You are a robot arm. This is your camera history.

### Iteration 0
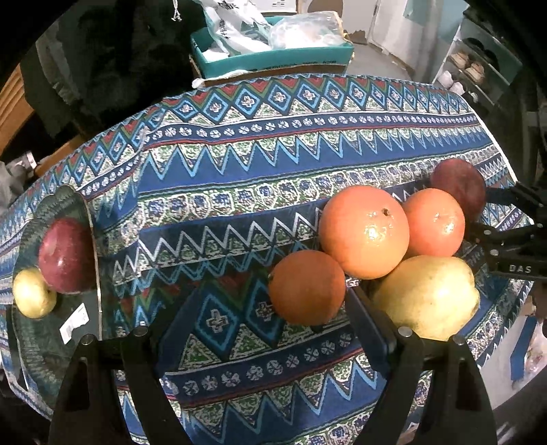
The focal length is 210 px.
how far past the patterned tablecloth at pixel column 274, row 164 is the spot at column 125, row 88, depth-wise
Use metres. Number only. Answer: 0.160
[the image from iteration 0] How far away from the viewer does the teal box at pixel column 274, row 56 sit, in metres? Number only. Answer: 0.308

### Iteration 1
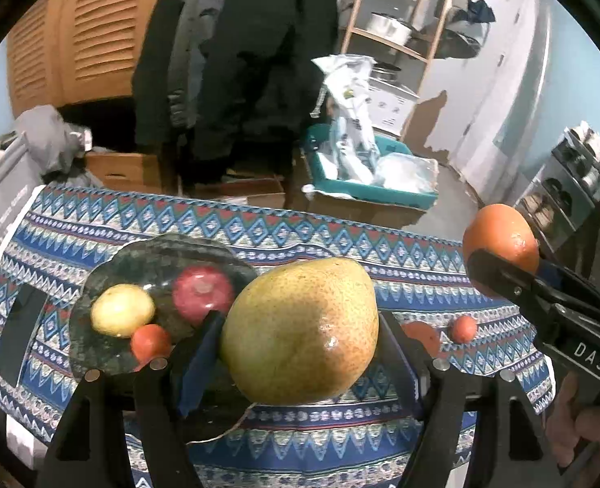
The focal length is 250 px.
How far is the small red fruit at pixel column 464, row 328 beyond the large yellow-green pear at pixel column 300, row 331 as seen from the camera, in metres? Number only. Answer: 0.226
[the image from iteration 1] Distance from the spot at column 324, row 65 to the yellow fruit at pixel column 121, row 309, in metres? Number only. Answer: 0.544
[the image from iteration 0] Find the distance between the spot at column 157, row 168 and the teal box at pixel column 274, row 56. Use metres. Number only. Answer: 0.343
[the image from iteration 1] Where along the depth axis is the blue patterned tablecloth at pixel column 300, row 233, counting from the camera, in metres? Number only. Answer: 0.353
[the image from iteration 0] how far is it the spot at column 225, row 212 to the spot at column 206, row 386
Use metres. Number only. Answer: 0.126
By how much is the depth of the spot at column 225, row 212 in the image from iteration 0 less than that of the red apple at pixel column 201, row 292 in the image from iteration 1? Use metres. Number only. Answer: 0.078
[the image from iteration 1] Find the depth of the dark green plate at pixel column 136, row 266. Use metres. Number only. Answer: 0.257
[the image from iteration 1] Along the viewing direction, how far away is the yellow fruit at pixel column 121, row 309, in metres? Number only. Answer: 0.203
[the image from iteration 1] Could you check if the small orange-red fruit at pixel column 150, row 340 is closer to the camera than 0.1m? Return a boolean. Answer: false
